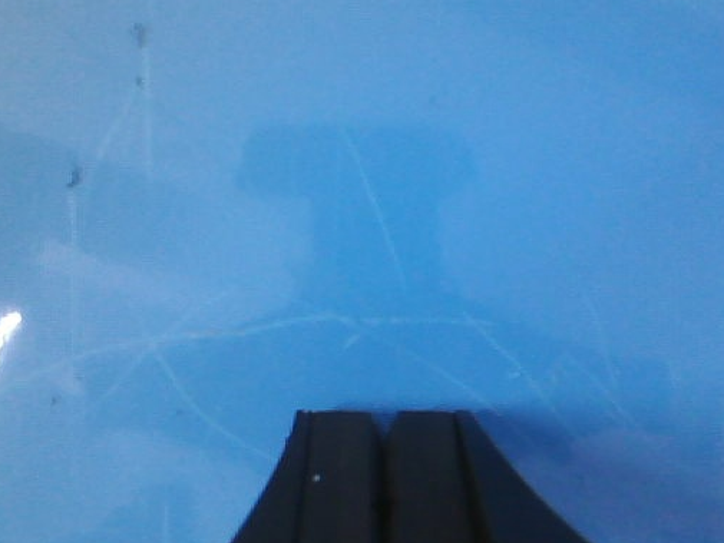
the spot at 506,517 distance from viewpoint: 8.1 cm
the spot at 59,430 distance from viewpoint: 12.4 cm
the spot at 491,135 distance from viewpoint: 11.9 cm
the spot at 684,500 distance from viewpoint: 11.9 cm
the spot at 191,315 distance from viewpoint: 12.3 cm
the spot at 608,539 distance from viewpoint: 12.0 cm
